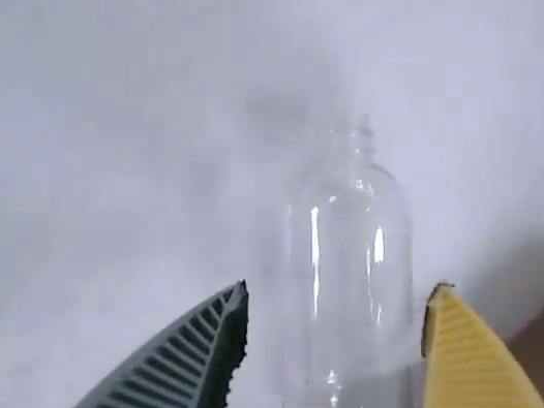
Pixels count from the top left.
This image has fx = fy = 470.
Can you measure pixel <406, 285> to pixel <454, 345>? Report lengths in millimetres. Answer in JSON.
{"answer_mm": 96}
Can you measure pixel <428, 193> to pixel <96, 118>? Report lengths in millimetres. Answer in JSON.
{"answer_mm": 127}
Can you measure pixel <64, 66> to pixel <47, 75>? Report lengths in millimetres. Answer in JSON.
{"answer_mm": 6}
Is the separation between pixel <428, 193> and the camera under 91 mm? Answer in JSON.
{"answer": false}
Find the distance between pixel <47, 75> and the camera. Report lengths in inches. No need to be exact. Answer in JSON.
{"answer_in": 6}
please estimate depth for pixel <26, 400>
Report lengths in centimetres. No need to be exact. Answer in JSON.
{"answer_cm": 16}
